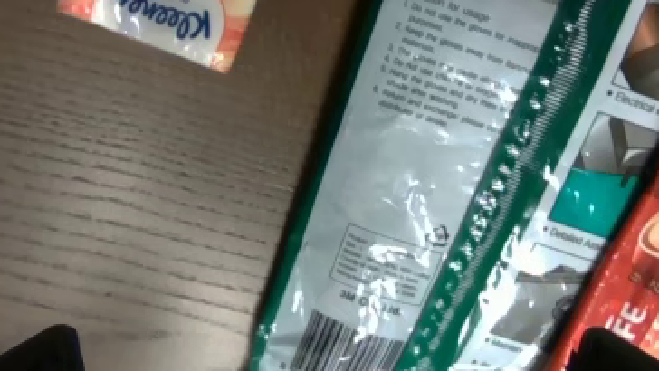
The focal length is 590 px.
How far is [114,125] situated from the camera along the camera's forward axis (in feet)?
0.651

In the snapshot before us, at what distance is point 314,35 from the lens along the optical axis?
0.199 m

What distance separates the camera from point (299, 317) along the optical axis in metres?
0.219

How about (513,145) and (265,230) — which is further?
(265,230)

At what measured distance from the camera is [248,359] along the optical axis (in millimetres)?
241

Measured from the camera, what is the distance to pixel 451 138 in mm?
191

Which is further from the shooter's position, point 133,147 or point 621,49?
point 133,147

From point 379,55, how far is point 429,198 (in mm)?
51

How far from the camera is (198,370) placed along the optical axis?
9.36 inches

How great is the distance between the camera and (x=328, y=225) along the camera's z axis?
0.205m

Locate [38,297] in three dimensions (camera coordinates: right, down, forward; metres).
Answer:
(-0.106, 0.041, 0.215)

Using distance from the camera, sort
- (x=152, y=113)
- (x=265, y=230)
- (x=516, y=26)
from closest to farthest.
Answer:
(x=516, y=26) → (x=152, y=113) → (x=265, y=230)

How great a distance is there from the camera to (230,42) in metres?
0.168

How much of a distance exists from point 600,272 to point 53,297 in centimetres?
19.5

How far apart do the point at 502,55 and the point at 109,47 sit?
0.126 metres

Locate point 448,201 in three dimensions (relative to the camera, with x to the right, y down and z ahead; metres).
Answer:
(0.040, 0.005, 0.198)

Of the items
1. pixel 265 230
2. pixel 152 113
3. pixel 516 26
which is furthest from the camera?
pixel 265 230

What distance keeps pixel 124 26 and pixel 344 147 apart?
78mm

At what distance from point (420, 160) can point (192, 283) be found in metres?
0.098

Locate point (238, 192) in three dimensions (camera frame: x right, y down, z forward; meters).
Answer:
(-0.033, 0.002, 0.215)

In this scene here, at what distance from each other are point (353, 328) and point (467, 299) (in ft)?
0.139

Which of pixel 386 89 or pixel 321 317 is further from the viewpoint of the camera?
pixel 321 317

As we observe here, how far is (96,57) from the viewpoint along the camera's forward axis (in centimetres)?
19.0
